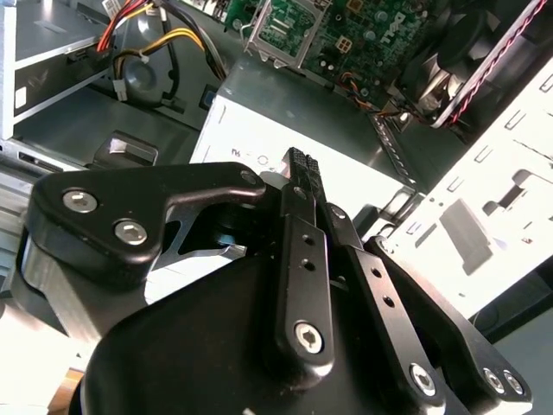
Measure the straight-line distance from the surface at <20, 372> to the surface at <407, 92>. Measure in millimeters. approx 477 mm
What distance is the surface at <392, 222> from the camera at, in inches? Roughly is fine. The camera is 9 in from the surface at <392, 222>.
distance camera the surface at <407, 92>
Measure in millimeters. Roughly 250 mm from the viewpoint.
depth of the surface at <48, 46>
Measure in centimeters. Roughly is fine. Depth: 23 cm.
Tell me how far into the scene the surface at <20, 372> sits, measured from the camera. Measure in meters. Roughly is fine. About 0.37 m from the camera.
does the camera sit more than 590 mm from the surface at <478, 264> nope
